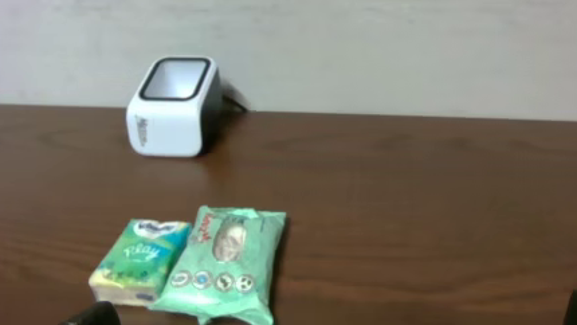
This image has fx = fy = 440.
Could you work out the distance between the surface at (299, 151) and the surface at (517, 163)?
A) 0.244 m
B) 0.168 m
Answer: A
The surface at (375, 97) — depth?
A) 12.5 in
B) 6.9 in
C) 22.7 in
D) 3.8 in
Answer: C
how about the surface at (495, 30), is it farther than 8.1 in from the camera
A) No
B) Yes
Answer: B
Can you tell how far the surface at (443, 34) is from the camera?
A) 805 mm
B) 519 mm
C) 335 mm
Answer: B
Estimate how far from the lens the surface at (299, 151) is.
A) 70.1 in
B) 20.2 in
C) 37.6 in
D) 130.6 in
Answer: B
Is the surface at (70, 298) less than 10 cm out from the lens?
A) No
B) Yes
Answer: A
